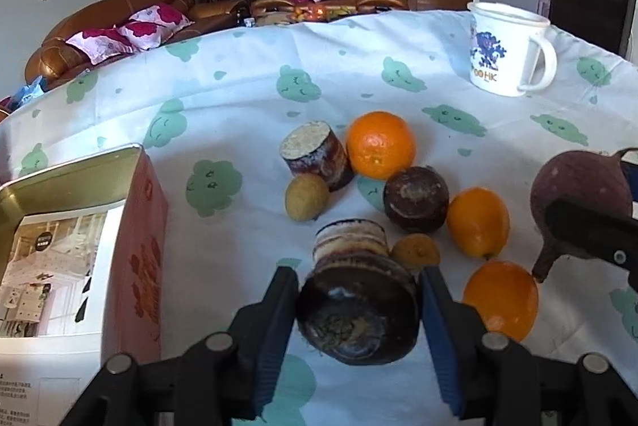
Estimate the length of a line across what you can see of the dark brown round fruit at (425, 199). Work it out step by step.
Real size ≈ 3.8 cm
Opposite edges: (383, 199), (449, 199)
Size in pixels = 449 − 383 = 66 px
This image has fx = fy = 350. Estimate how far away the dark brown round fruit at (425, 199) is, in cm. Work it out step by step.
Distance = focal length × real size ÷ size in pixels = 350 × 3.8 ÷ 66 = 20.2 cm
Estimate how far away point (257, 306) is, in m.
0.093
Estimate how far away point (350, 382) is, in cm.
13.2
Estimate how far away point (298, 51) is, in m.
0.371
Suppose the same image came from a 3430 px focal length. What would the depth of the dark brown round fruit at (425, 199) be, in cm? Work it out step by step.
Distance = focal length × real size ÷ size in pixels = 3430 × 3.8 ÷ 66 = 197.5 cm
